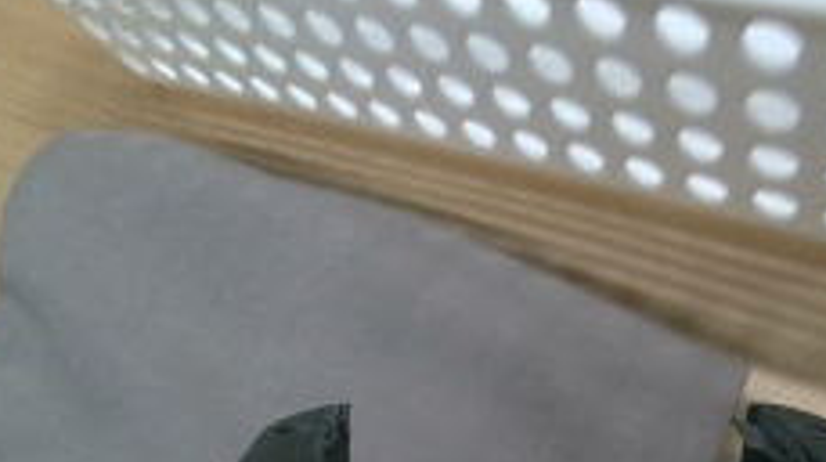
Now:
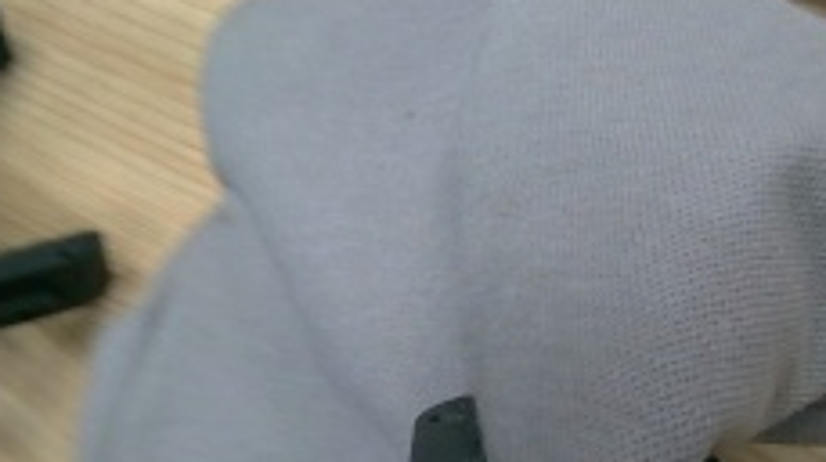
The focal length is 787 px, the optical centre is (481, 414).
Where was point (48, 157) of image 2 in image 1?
out of view
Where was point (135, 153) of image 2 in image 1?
out of view
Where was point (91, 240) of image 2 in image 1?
out of view
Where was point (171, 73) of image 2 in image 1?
out of view
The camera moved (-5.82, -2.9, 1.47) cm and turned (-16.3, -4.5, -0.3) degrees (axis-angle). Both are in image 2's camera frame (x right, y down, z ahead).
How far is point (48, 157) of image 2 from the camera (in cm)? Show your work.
Match in image 1: out of view, so can't triangulate
Estimated depth ~ 25.4 cm
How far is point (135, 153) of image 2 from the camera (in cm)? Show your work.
Match in image 1: out of view, so can't triangulate
Estimated depth ~ 23.8 cm
